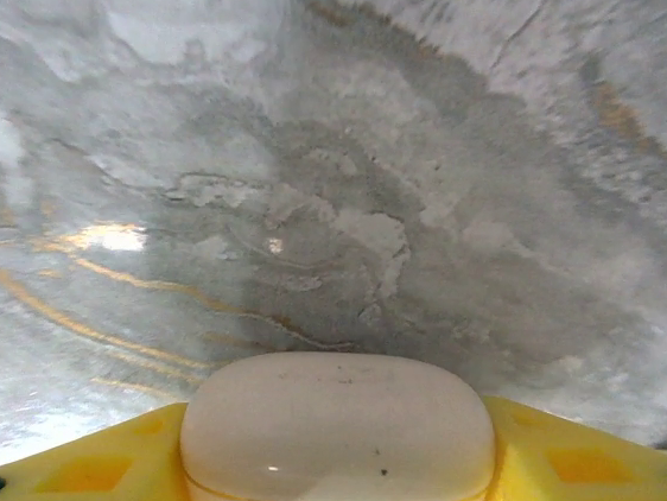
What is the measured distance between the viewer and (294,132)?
70 millimetres

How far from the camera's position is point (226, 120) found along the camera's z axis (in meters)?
0.069

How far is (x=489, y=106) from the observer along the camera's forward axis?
6.7 cm

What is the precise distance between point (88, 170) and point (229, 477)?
0.053m

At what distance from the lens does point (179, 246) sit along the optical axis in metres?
0.081

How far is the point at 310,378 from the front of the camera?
0.074 meters

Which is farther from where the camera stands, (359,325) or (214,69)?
(359,325)

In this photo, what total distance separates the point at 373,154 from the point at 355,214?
0.011 meters

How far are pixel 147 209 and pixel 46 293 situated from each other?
0.096 ft

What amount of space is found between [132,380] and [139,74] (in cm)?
6.4

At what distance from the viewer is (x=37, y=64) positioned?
0.066 meters

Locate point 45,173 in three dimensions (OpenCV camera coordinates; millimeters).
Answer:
(-47, -12, 74)

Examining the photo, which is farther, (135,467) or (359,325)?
(359,325)

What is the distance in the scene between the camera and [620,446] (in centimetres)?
7.1

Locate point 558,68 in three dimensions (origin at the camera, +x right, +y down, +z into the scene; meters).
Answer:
(0.031, -0.026, 0.064)

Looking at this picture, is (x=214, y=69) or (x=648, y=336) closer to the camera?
(x=214, y=69)

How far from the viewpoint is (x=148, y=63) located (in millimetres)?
65

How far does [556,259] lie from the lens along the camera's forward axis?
3.17 inches

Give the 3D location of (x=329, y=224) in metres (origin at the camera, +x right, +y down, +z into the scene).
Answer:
(-0.001, -0.004, 0.078)

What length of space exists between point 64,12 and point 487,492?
101 millimetres

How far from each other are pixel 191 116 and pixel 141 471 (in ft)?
0.173
